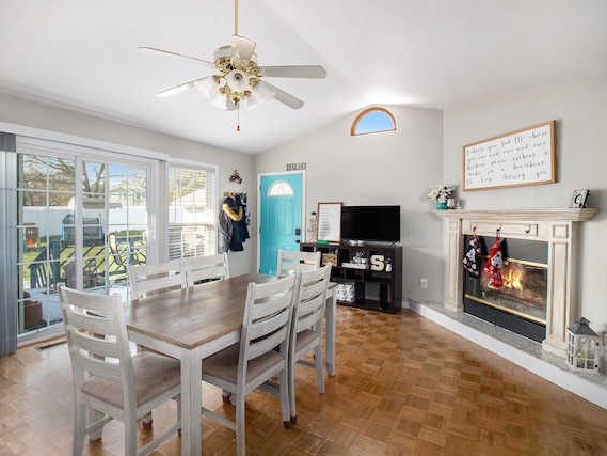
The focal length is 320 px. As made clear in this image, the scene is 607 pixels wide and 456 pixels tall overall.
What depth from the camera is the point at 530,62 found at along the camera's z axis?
2.65m

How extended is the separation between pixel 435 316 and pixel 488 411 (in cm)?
187

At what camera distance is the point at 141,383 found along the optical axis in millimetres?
1523

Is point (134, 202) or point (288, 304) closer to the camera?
point (288, 304)

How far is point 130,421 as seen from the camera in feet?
4.48

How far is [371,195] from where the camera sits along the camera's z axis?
4785mm

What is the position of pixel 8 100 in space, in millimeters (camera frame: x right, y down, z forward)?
(-2631, -1129, 2773)

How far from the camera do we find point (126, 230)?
3849 mm

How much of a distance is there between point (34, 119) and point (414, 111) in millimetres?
4346

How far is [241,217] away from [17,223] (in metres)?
2.82

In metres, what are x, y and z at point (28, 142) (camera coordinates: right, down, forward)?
(-2.57, -0.80, 2.92)

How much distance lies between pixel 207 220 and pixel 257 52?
278 centimetres

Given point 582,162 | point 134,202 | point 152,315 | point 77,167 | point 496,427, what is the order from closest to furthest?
point 152,315
point 496,427
point 582,162
point 77,167
point 134,202

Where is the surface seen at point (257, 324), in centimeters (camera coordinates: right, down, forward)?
(-24, 49, 163)

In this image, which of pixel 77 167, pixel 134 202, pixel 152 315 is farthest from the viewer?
pixel 134 202

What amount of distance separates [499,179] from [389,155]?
5.18ft

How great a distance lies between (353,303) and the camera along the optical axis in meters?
4.57

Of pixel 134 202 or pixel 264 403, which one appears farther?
pixel 134 202

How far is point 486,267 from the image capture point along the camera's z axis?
3.43 meters

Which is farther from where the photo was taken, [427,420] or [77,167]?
[77,167]

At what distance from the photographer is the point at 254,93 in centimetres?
202

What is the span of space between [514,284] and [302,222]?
9.72 feet

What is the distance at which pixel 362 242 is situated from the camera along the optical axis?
469 centimetres
